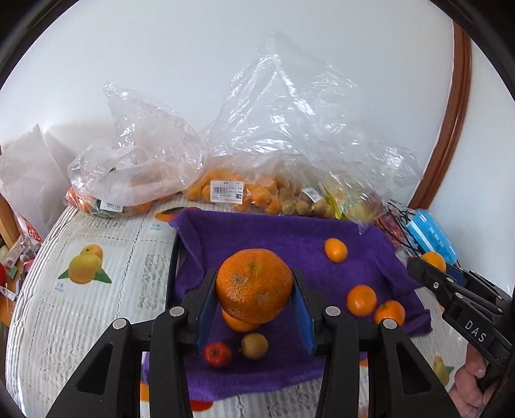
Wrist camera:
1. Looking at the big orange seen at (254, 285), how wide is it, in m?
0.041 m
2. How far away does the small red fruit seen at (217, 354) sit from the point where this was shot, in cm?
13.7 cm
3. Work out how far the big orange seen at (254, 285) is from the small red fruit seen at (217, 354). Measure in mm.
96 mm
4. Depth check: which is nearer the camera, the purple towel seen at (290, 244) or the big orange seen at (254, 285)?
the big orange
